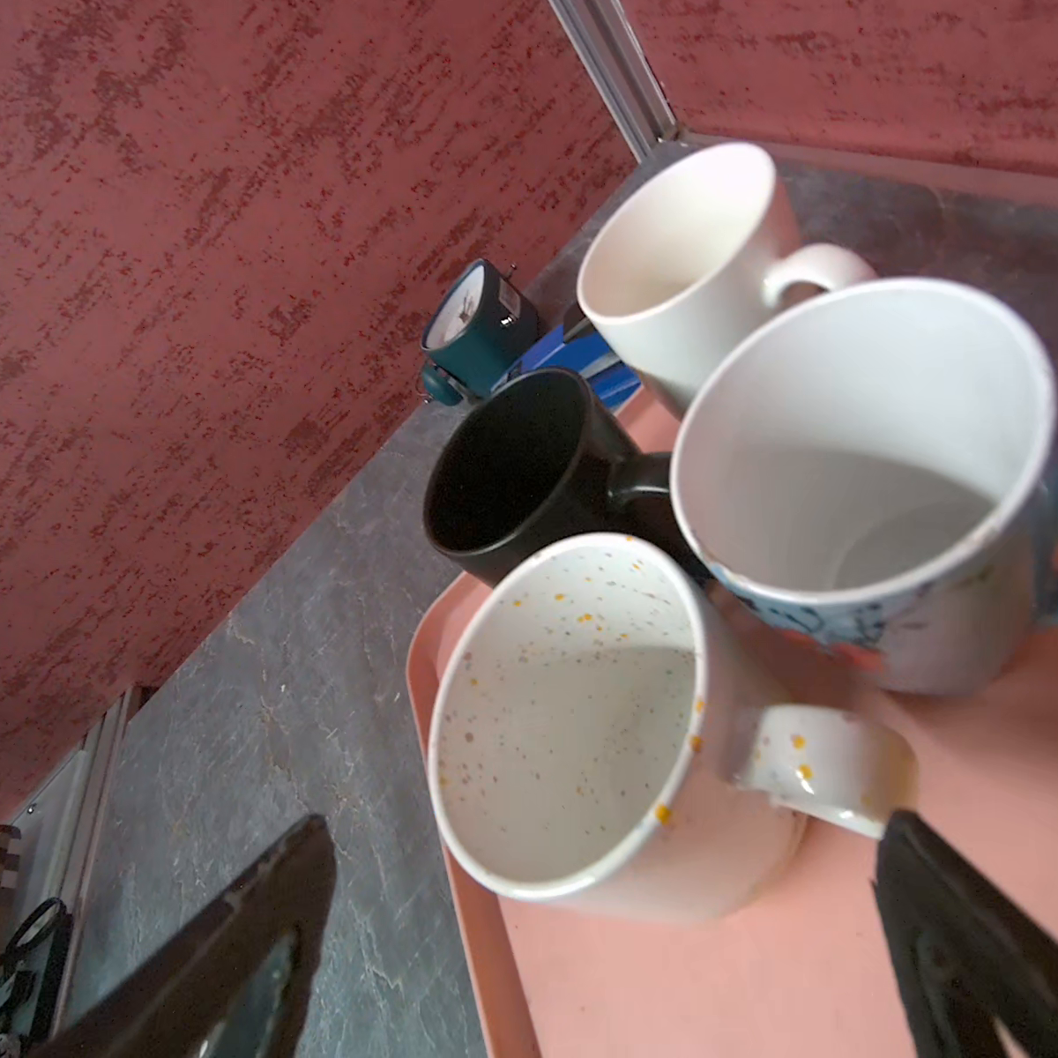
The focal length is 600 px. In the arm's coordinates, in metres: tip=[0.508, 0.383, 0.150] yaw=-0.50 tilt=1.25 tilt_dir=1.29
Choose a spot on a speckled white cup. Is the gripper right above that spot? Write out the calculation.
Speckled white cup: at (655, 806)
Where the gripper would land: (827, 950)
Offset right in the image: about -0.004 m
Offset up in the image: about 0.015 m
Image right, in the arm's axes = (cos(yaw), sin(yaw)) = (cos(-0.50), sin(-0.50)) = (0.878, -0.479)
Image up, in the arm's axes = (-sin(yaw), cos(yaw)) = (0.479, 0.878)
Move = offset right * image right + offset up * image up = -0.004 * (0.878, -0.479) + 0.015 * (0.479, 0.878) = (0.004, 0.015) m
Target = tip + move = (0.508, 0.383) + (0.004, 0.015) = (0.512, 0.398) m
Distance to move = sqrt(0.004^2 + 0.015^2) = 0.016 m
Lined up (within 0.02 m)? 0.016 < 0.02, so yes
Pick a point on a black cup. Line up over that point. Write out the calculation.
Black cup: at (526, 479)
Where the gripper would land: (827, 950)
Offset right in the image: about -0.073 m
Offset up in the image: about 0.167 m
Image right, in the arm's axes = (cos(yaw), sin(yaw)) = (cos(-0.50), sin(-0.50)) = (0.878, -0.479)
Image up, in the arm's axes = (-sin(yaw), cos(yaw)) = (0.479, 0.878)
Move = offset right * image right + offset up * image up = -0.073 * (0.878, -0.479) + 0.167 * (0.479, 0.878) = (0.016, 0.182) m
Target = tip + move = (0.508, 0.383) + (0.016, 0.182) = (0.524, 0.565) m
Distance to move = sqrt(0.016^2 + 0.182^2) = 0.183 m
Lined up before moving (within 0.02 m)? 0.183 >= 0.02, so no
